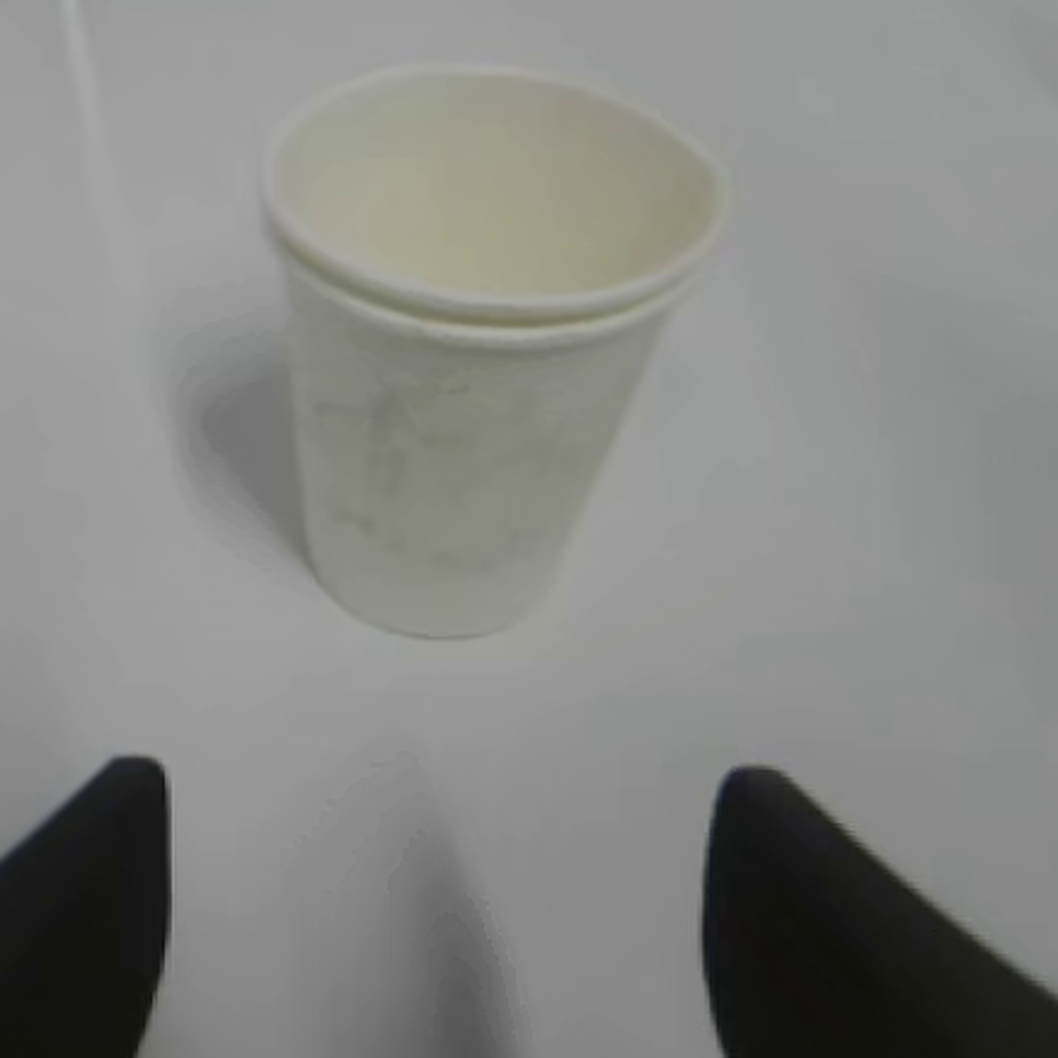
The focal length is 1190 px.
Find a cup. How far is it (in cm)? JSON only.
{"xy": [495, 231], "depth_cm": 21.6}
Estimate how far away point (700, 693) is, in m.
0.220
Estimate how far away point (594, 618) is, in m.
0.231
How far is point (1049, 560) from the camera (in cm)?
25.5
